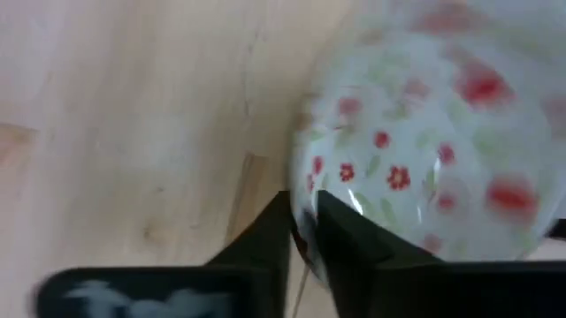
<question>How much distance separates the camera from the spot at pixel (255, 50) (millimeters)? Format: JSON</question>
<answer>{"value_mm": 139}</answer>
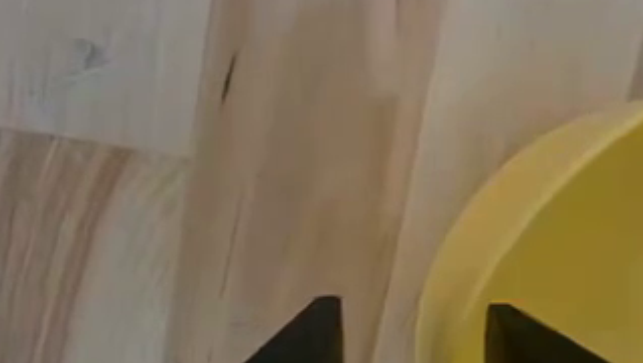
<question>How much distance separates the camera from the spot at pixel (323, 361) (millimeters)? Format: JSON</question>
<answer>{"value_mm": 80}</answer>
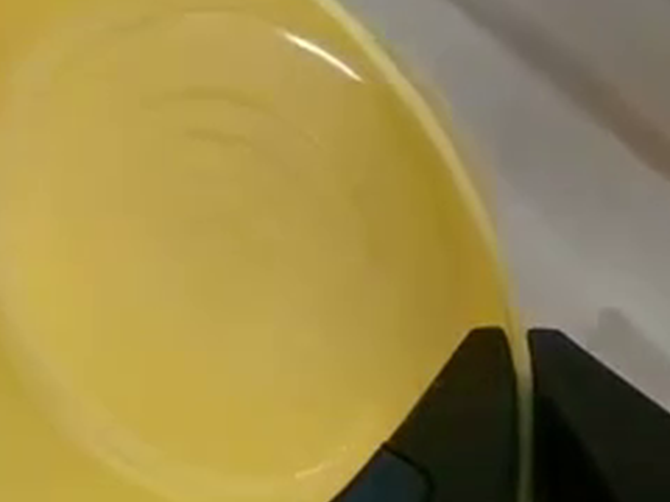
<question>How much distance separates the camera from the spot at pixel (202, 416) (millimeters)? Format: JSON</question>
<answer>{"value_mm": 155}</answer>
